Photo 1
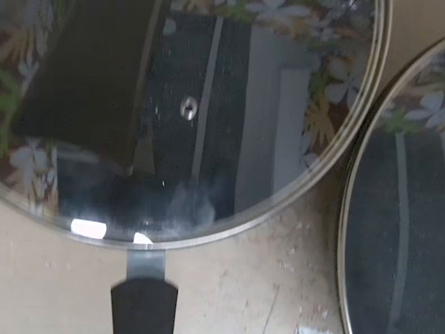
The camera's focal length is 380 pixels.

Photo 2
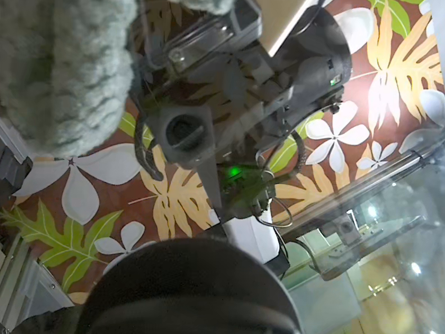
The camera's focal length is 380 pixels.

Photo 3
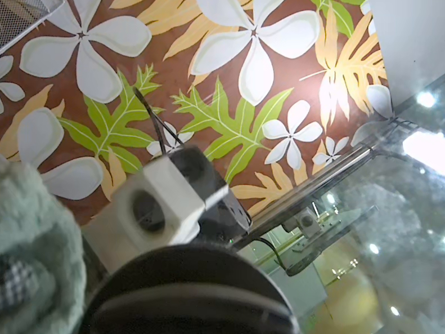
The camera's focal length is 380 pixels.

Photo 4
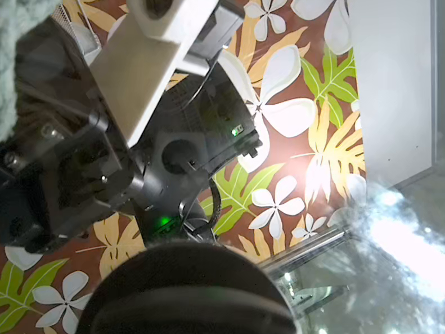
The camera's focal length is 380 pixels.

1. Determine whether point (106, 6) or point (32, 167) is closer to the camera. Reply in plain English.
Of point (32, 167) and point (106, 6), the one nearer the lens is point (32, 167).
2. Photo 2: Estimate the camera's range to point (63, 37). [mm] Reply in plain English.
In camera coordinates, point (63, 37) has a depth of 105 mm.
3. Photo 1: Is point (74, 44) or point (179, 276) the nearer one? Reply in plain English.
Measured from the camera, the closer of point (74, 44) and point (179, 276) is point (74, 44).
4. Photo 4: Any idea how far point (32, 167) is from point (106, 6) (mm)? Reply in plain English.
The 3D distance between point (32, 167) and point (106, 6) comes to 555 mm.
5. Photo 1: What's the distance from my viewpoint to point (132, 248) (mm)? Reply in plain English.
Point (132, 248) is at a depth of 209 mm.
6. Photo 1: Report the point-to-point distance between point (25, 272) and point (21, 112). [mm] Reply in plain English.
Going straight from point (25, 272) to point (21, 112) covers 193 mm.
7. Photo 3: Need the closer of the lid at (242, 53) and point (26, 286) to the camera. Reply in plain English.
Looking at the lid at (242, 53) and point (26, 286), what sits nearer the lens is point (26, 286).
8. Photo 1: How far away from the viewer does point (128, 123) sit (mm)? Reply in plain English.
Point (128, 123) has a depth from the camera of 127 mm.
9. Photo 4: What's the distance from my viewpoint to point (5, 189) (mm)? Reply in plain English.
Looking through the camera, point (5, 189) is about 167 mm away.
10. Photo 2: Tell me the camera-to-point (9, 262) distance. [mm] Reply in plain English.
The camera is separated from point (9, 262) by 696 mm.
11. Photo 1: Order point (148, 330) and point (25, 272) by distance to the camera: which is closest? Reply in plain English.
Looking at point (148, 330) and point (25, 272), what sits nearer the lens is point (148, 330).
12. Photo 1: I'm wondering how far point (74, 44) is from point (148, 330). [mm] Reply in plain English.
The direct distance between point (148, 330) and point (74, 44) works out to 145 mm.
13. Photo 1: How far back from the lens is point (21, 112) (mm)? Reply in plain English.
Point (21, 112) has a depth from the camera of 122 mm.
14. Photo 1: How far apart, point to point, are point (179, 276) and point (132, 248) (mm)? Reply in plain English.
The straight-line distance between point (179, 276) and point (132, 248) is 97 mm.
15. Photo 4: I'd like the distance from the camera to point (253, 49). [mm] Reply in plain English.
The depth of point (253, 49) is 758 mm.
